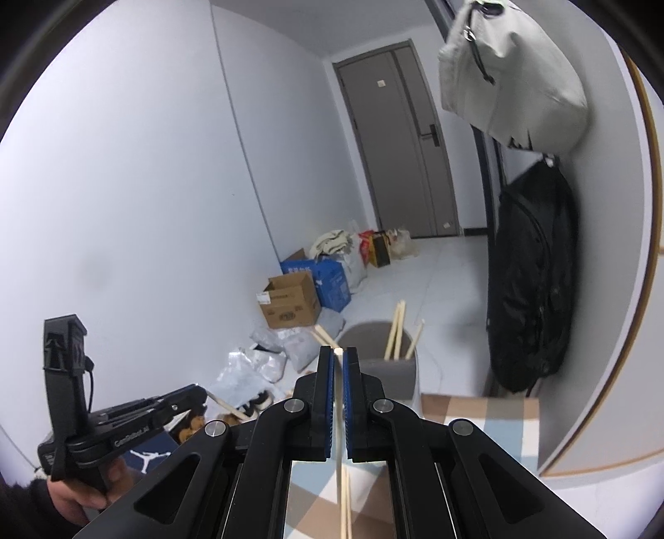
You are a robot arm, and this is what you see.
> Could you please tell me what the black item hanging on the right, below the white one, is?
It appears to be a black bag, probably a backpack.
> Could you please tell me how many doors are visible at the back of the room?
There is one door at the back of the room.
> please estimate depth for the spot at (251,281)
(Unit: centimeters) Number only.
129.6
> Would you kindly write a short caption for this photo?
A black gripper holds a slender pale stick over a checked surface, with hanging bags and a cluttered hallway beyond.
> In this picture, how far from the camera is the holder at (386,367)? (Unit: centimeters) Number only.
29.0
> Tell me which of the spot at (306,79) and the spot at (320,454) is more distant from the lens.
spot at (306,79)
